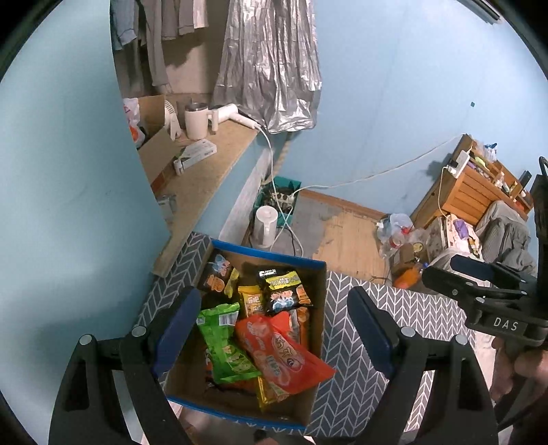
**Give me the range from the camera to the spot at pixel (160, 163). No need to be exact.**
46 centimeters

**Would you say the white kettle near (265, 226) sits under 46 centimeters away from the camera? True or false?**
false

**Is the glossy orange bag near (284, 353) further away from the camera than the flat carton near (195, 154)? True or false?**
false

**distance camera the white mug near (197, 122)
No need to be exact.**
65 centimeters

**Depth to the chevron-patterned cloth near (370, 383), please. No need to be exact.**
33 centimeters

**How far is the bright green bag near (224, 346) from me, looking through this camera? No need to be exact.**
27 centimeters

